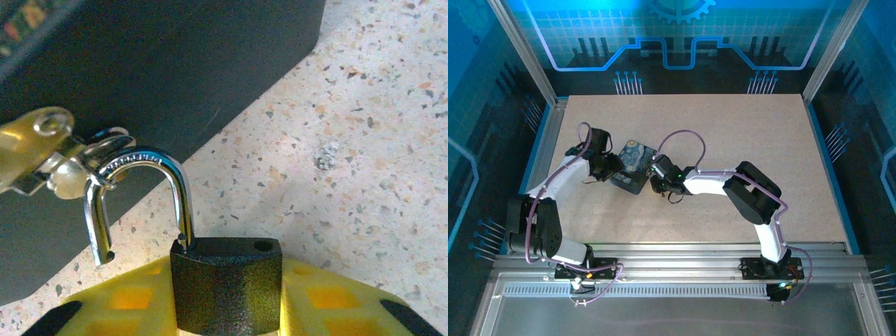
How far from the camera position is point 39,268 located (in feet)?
0.323

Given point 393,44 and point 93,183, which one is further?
point 393,44

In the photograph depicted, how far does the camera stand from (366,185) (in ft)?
0.304

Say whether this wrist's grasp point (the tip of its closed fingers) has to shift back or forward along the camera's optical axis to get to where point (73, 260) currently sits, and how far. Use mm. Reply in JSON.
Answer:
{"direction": "forward", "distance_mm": 19}

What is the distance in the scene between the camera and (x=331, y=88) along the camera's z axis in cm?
10.0

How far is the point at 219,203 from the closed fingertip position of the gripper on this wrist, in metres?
0.025

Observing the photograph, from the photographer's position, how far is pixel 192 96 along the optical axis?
8.1 cm

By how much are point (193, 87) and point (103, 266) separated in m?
0.080

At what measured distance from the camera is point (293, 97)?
10.2cm

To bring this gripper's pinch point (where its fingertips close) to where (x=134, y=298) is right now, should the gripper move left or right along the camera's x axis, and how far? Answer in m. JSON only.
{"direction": "left", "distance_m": 0.025}

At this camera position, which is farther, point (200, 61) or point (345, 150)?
point (345, 150)

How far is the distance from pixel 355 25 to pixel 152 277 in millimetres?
112

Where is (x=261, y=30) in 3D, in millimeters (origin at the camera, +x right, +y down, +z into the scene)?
(10, -40, 77)

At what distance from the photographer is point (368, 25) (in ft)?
0.328

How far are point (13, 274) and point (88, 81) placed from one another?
7.6cm

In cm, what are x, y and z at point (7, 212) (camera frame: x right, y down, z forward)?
(-5.4, 1.0, 6.8)

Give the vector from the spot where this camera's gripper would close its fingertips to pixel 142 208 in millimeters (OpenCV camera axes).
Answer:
(-34, -19, 16)

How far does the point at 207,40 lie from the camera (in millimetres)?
68

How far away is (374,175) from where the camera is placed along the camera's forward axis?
0.304ft

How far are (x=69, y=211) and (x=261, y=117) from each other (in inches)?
2.87

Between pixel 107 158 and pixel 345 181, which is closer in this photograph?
pixel 107 158

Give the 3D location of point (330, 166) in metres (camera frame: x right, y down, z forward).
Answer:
(0.037, -0.002, 0.096)

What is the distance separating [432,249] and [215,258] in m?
0.069

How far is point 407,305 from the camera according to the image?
2.42 inches

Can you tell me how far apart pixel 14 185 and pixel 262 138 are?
0.248ft
